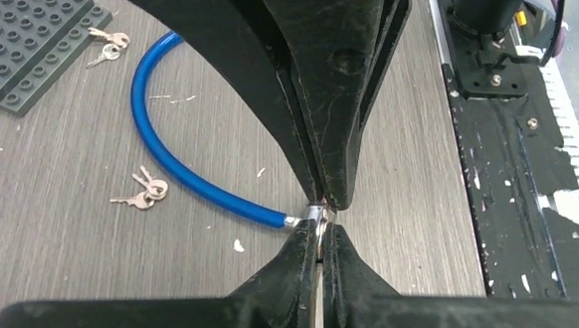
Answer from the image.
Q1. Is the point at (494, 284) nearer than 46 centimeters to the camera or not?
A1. Yes

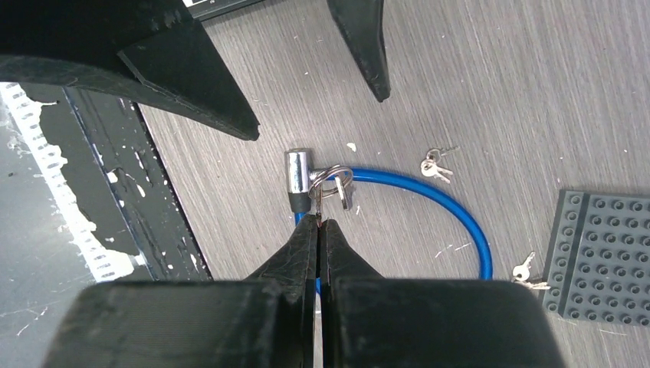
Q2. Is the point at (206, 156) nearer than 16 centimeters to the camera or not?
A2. No

